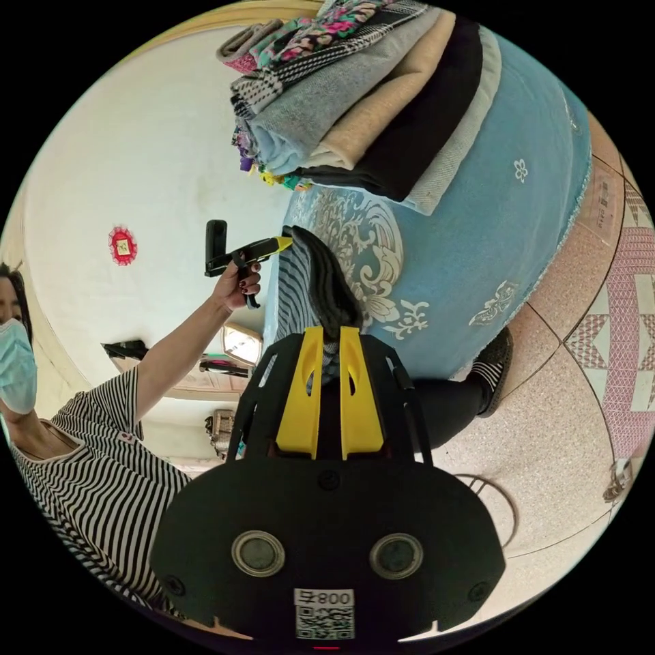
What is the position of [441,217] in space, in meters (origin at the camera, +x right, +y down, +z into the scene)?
(0.114, -0.116, 0.151)

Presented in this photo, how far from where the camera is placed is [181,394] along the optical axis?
2.231 meters

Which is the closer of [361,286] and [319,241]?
[361,286]

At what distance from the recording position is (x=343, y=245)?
0.292 m

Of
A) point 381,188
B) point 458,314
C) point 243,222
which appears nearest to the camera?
point 381,188

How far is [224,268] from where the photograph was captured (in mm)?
325

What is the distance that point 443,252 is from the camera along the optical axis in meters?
0.172

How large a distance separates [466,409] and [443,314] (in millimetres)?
325

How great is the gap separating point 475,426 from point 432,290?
0.749 m

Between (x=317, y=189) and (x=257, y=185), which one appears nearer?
(x=317, y=189)

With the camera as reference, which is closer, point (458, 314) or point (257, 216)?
point (458, 314)

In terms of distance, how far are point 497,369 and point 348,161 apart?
74.2 cm

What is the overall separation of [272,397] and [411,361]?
0.290 meters

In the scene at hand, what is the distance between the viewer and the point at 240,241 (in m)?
1.063

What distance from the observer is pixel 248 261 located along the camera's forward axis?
1.034 feet

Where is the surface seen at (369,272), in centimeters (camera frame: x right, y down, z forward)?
(5.4, -7.7, 22.9)

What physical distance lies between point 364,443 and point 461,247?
0.697 feet

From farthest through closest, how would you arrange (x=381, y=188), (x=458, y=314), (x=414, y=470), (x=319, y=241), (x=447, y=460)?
(x=447, y=460) → (x=319, y=241) → (x=458, y=314) → (x=381, y=188) → (x=414, y=470)

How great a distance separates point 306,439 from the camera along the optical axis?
62 millimetres

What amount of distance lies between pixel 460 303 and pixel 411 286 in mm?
83

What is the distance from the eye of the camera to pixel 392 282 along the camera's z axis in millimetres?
213

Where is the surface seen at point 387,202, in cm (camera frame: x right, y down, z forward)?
(7.1, -15.3, 18.7)

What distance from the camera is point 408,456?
0.178 feet
